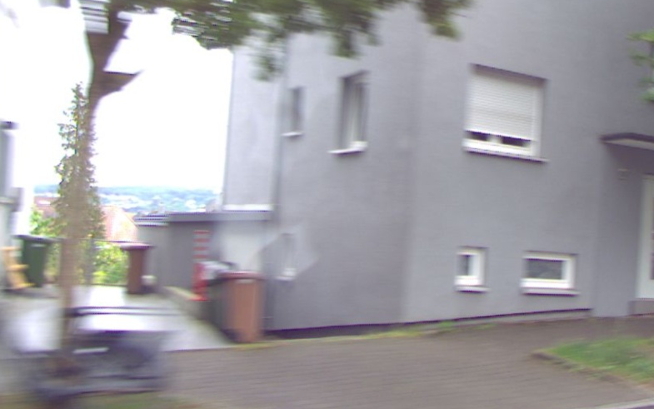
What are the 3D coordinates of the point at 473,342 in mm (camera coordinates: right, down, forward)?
(1822, 1651, 10045)

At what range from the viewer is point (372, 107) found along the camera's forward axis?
1251 cm

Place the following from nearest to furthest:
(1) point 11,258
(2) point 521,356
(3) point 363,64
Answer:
(2) point 521,356 → (3) point 363,64 → (1) point 11,258

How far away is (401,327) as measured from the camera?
11147 mm

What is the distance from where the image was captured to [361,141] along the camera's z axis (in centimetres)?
1266

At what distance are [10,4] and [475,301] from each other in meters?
8.86

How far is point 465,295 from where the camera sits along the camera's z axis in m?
11.8

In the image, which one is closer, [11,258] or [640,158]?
[640,158]

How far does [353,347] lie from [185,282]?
6134 millimetres

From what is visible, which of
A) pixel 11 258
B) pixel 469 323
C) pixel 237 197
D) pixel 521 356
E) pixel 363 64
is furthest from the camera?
pixel 237 197

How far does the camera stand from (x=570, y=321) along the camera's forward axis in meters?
11.6

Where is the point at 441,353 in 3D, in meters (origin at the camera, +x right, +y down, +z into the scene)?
(1.35, 1.67, 9.50)

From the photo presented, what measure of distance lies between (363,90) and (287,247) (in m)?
4.04

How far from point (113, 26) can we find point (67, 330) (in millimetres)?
2468

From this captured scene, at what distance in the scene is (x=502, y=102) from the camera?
12.3 meters

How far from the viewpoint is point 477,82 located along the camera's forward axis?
1208 centimetres

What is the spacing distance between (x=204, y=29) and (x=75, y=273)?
4.95m

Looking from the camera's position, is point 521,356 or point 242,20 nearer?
point 521,356

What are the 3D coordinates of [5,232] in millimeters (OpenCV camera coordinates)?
(-5605, 485, 14954)

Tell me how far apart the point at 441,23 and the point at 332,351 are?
394cm

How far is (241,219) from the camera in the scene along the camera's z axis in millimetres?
15707

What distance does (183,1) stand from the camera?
7096 millimetres

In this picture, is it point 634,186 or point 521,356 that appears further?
point 634,186
